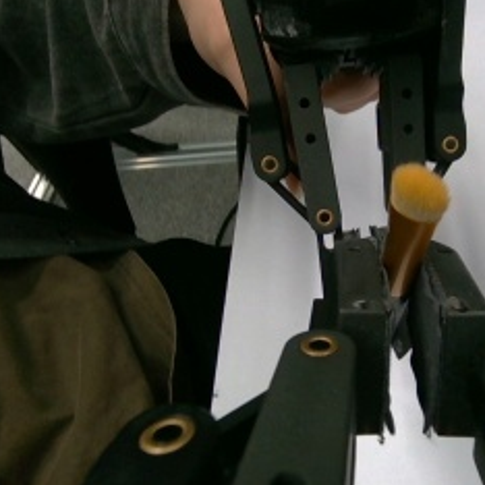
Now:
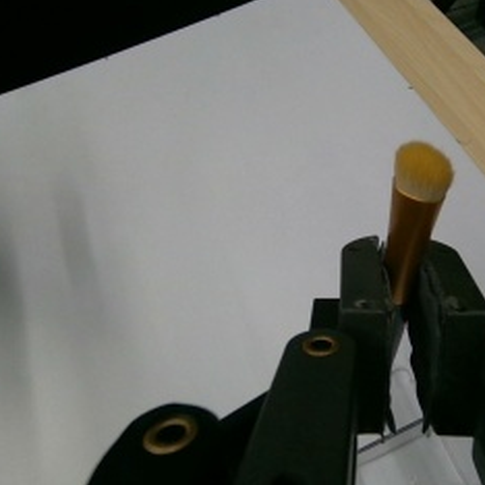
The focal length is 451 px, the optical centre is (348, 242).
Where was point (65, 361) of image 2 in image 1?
[475, 232]
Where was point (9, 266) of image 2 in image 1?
hidden
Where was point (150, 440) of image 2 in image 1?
on the gripper
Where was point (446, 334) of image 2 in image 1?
on the gripper
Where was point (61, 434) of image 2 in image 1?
hidden
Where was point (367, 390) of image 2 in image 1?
on the gripper
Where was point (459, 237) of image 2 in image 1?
out of view
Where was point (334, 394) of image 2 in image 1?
on the gripper
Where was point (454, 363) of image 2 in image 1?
on the gripper
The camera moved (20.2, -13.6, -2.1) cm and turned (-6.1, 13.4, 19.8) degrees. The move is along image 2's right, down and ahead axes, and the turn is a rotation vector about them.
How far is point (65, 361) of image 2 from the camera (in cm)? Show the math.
Same point in image 1: (475, 232)
Lens distortion: small
Without the rotation = (475, 232) rotated by (6.1, -13.4, -19.8) degrees = (350, 162)
Shift in x = 350 - 65 = 285 px
Pixels from centre = 350 - 348 = 2 px
Depth = (focal length * move right - pixels from centre * move ahead) / shift = (451 * 20.2 - 2 * (-2.1)) / 285 = (9110.2 - (-4.2)) / 285 = 9114.4 / 285 = 32.0 cm
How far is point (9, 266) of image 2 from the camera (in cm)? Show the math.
Same point in image 1: hidden, so can't triangulate
Depth: about 35.4 cm
